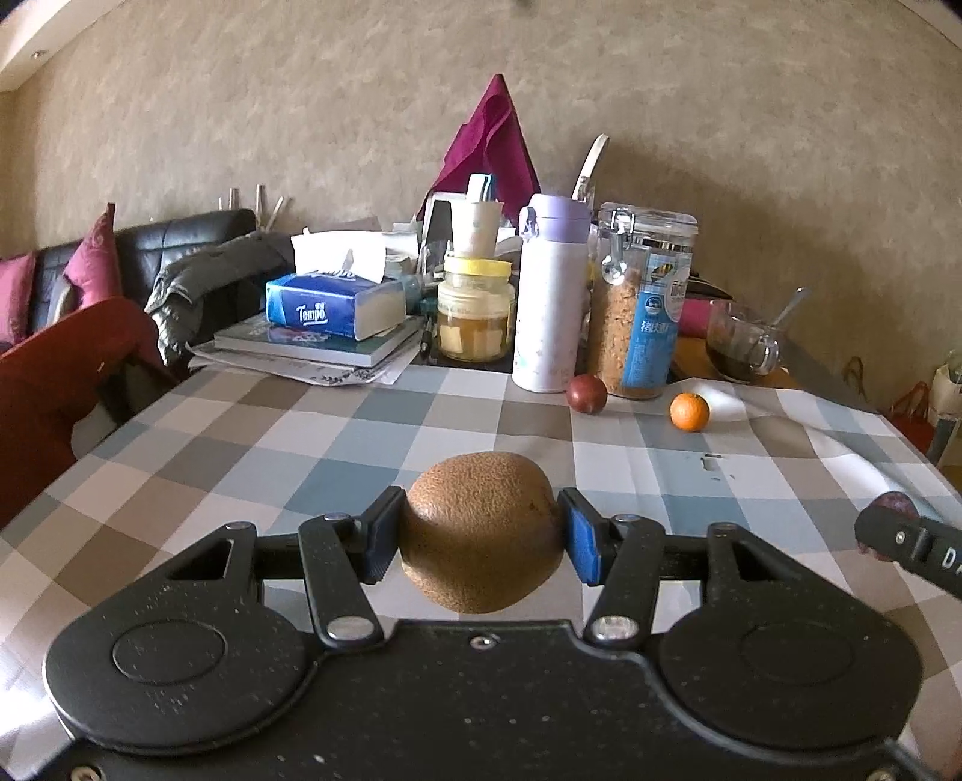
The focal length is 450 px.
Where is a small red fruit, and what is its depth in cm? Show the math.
Location: (586, 394)
Edge pixels: (568, 387), (607, 400)
Span in pixels = √((607 - 568)² + (400 - 387)²) = 41 px
Physical span ≈ 3.8 cm
Depth = focal length · physical span / span in pixels = 450 · 3.8 / 41 = 41.7 cm
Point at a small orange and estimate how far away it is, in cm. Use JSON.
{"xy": [688, 410], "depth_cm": 37.9}
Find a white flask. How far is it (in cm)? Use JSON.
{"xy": [550, 294], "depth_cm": 40.6}
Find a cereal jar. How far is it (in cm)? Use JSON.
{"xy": [644, 300], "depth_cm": 39.2}
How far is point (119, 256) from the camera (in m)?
1.443
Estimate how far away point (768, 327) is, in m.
0.401
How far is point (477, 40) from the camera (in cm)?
118.6
